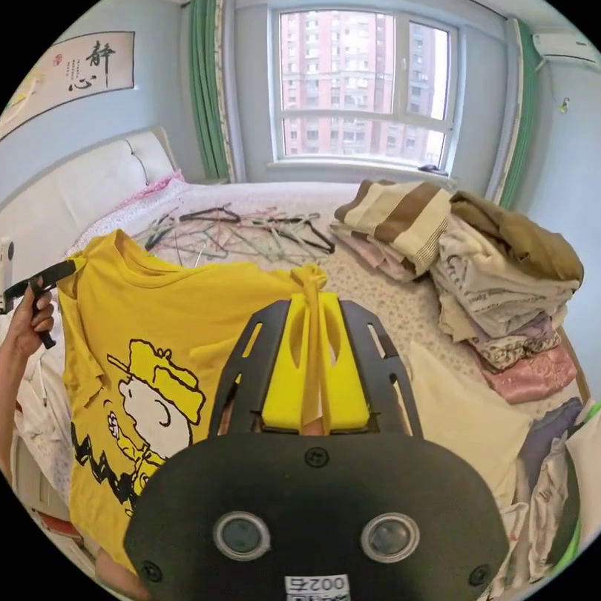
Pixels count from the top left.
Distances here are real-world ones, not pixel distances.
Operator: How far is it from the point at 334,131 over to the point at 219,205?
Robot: 160.5cm.
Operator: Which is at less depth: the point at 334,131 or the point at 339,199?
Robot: The point at 339,199.
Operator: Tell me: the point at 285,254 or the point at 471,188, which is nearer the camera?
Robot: The point at 285,254.
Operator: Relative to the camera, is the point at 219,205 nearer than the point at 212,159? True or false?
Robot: True.
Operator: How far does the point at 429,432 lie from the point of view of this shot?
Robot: 24.6cm.
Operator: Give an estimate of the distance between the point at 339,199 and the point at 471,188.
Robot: 187.1cm.
